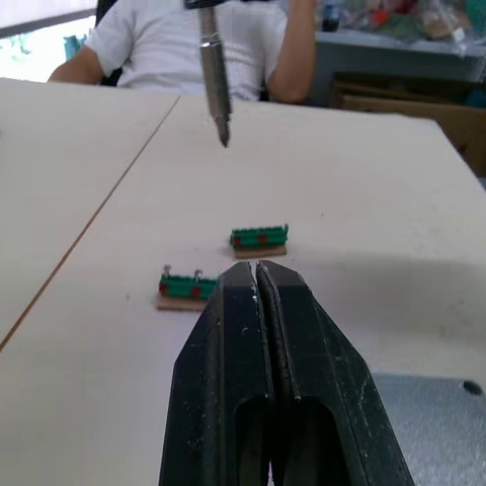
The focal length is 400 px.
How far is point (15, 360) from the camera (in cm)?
23.7
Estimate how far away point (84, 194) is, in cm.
39.2
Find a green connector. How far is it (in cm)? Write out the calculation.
Position in the image: (250, 237)
Endpoints: (229, 239), (287, 235)
Apparent size = √((287 - 229)² + (239 - 235)²) = 58 px
Real size ≈ 4.8 cm
Distance = focal length × real size / apparent size = 400 × 4.8 / 58 = 33.1 cm
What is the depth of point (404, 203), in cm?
40.9
